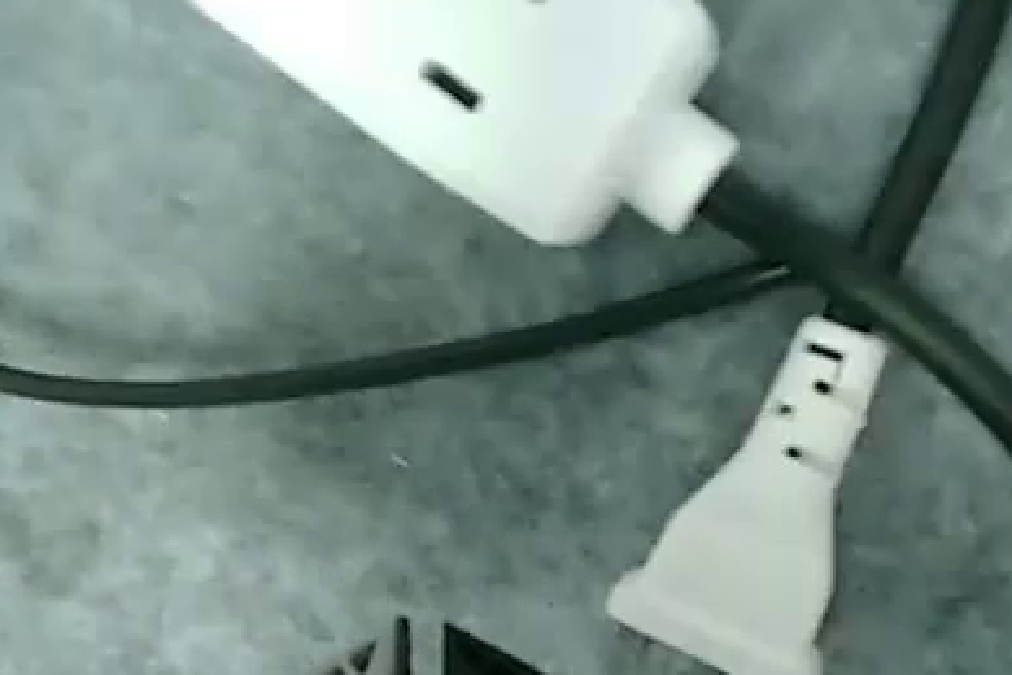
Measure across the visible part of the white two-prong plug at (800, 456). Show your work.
Physical span ≈ 4.1 cm
Opposite edges: (703, 663), (859, 332)
Span in the image = sqrt((859 - 703)^2 + (663 - 332)^2) = 366 px
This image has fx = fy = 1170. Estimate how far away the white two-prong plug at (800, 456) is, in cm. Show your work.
Depth = focal length * physical span / span in the image = 1170 * 4.1 / 366 = 13.1 cm
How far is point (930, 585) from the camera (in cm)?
13.3
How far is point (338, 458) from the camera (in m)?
0.147
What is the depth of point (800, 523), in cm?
13.1
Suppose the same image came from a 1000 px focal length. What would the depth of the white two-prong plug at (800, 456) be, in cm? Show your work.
Depth = focal length * physical span / span in the image = 1000 * 4.1 / 366 = 11.2 cm
